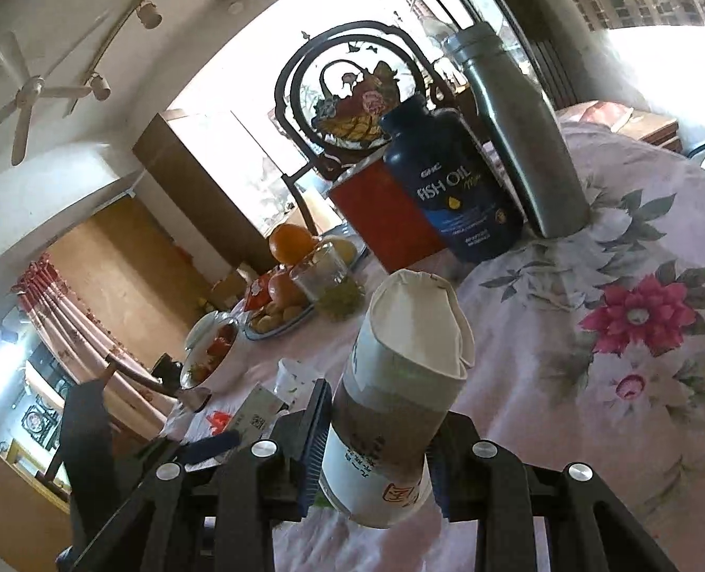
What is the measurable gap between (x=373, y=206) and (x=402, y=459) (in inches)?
12.83

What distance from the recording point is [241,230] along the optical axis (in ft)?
7.80

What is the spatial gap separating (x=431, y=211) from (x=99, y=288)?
2206mm

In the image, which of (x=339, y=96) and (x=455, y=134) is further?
(x=339, y=96)

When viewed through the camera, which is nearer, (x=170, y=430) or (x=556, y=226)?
(x=556, y=226)

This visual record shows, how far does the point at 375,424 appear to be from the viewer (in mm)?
84

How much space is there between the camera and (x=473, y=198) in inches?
10.86

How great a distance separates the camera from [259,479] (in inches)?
2.54

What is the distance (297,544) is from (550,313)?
263 millimetres

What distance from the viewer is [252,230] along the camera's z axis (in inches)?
93.52

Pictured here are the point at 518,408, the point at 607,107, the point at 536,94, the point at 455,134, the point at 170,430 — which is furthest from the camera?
the point at 607,107

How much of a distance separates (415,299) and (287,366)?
24.8 centimetres

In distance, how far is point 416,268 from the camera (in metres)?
0.40

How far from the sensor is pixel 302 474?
7.0 cm

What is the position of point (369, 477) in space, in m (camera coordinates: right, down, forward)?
(0.004, 0.060, 0.089)

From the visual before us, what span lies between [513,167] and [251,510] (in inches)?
12.23

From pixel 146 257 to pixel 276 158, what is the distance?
1848 mm

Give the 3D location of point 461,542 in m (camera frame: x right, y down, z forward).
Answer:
(0.057, 0.139, 0.128)

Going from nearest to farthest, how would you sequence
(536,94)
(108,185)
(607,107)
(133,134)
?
(536,94), (607,107), (108,185), (133,134)

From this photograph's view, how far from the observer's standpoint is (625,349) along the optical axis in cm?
14.3

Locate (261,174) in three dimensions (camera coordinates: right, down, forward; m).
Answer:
(-0.899, -1.105, 2.979)

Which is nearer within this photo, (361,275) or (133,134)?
(361,275)

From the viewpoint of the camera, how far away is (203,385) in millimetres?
443
